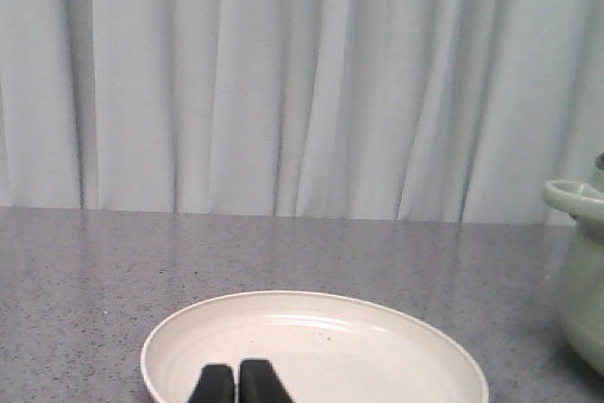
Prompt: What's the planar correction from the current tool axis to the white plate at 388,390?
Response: 96 mm to the right; 134 mm down

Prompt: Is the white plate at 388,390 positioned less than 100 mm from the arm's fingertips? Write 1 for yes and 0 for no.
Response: 0

